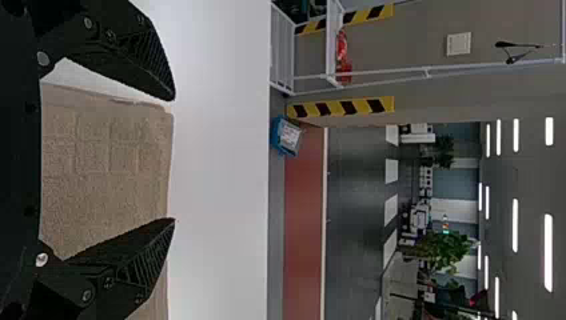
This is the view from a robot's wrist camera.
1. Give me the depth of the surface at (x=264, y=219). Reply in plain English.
The z-distance from the camera to the surface at (x=264, y=219) is 51.3 centimeters.
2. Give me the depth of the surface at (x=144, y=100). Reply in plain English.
The z-distance from the camera to the surface at (x=144, y=100) is 31.5 centimeters.
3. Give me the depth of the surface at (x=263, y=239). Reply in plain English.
The z-distance from the camera to the surface at (x=263, y=239) is 50.7 centimeters.
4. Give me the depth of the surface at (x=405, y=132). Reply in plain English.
The z-distance from the camera to the surface at (x=405, y=132) is 852.9 centimeters.
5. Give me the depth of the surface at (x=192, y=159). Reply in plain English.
The z-distance from the camera to the surface at (x=192, y=159) is 36.9 centimeters.
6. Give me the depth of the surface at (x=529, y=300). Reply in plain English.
The z-distance from the camera to the surface at (x=529, y=300) is 563.8 centimeters.
